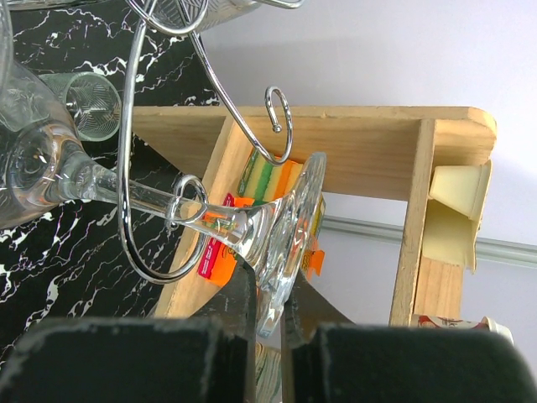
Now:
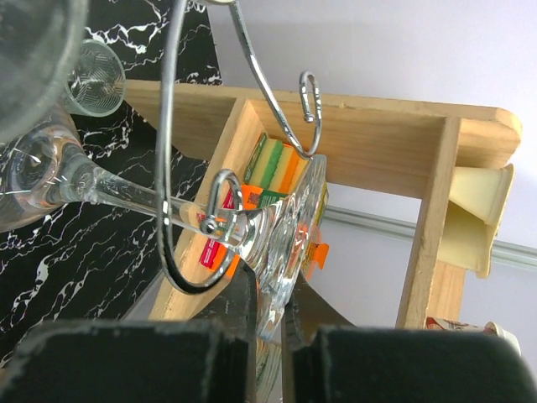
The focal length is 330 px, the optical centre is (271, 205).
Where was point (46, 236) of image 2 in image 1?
[55, 257]
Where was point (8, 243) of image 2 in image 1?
[20, 264]
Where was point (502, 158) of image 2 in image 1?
[482, 155]
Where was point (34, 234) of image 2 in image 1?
[44, 256]
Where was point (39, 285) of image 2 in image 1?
[49, 305]
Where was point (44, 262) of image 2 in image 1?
[53, 282]
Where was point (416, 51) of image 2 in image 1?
[400, 61]
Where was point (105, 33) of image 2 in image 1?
[104, 65]
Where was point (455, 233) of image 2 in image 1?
[441, 230]
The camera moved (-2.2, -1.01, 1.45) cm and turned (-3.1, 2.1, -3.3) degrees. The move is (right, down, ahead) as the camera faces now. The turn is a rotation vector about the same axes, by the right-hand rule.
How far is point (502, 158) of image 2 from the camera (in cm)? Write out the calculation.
Match in image 1: (482, 155)
Lens distortion: small
Corrected for the turn = (482, 155) rotated by (3.1, -2.1, 3.3) degrees = (470, 150)
Parallax in x = 470 - 502 = -32 px
Pixels from centre = 470 - 271 = 199 px
Depth = (focal length × move right - pixels from centre × move ahead) / parallax = (330 × (-2.2) - 199 × 1.45) / (-32) = (-726 - 288.55) / (-32) = -1014.55 / (-32) = 31.7 cm
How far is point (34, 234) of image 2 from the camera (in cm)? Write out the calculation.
Match in image 1: (44, 256)
Lens distortion: small
Corrected for the turn = (44, 256) rotated by (3.1, -2.1, 3.3) degrees = (25, 225)
Parallax in x = 25 - 34 = -9 px, too small to triangulate
Estimated depth ≈ 39.1 cm
